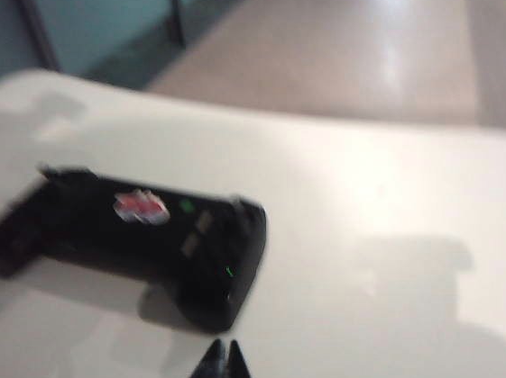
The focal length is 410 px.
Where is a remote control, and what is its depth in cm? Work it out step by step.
Location: (142, 233)
Endpoints: (10, 208), (255, 273)
Apparent span = sqrt((255 - 10)^2 + (273 - 208)^2) = 253 px
Real span: about 21.1 cm
Distance = focal length * real span / apparent span = 410 * 21.1 / 253 = 34.2 cm
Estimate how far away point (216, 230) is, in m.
0.327
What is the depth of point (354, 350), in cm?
27.4
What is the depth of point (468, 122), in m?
1.684
